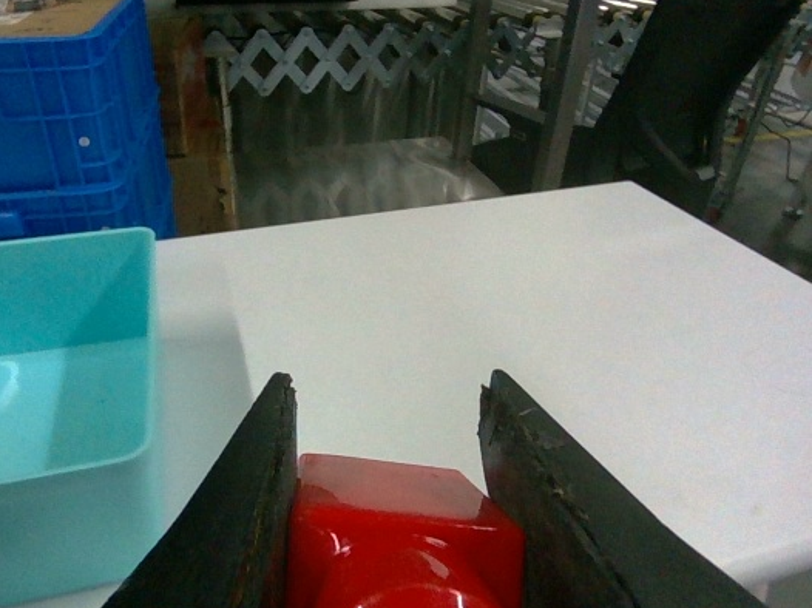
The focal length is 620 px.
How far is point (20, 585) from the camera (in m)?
0.316
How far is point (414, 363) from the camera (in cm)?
50.8
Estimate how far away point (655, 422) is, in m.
0.459
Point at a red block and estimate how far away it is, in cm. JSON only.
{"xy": [399, 545], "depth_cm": 7.3}
